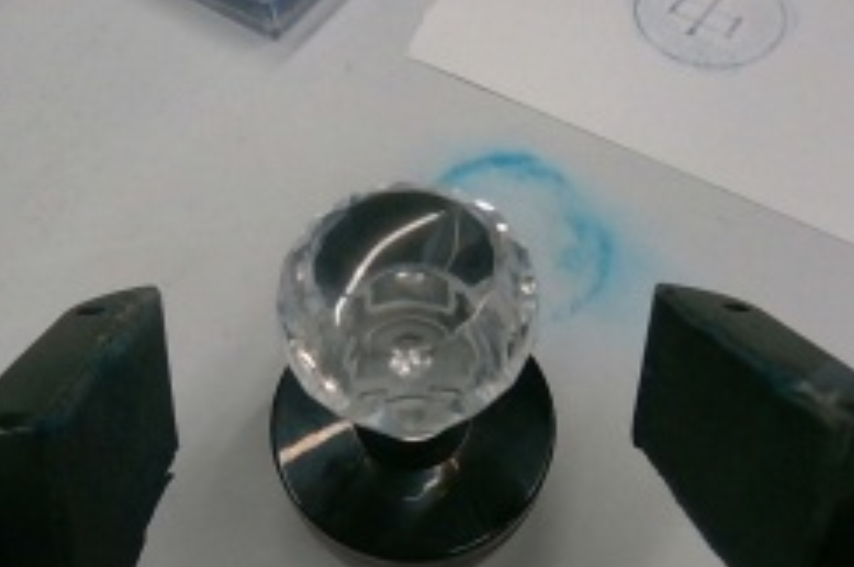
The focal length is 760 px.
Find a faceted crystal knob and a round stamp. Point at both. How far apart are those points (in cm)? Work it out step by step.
Faceted crystal knob: pixel (407, 274), depth ≈ 10.1 cm
Round stamp: pixel (708, 12), depth ≈ 20.4 cm
Difference across the image ≈ 12.3 cm
Depth difference = 20.4 − 10.1 = 10.3 cm
Total distance = √(difference across the image² + depth difference²) = √(12.3² + 10.3²) = 16.0 cm
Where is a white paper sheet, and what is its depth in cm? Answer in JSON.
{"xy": [827, 85], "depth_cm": 19.2}
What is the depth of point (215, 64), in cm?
20.8
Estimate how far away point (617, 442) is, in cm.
15.8
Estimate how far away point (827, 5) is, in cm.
20.3
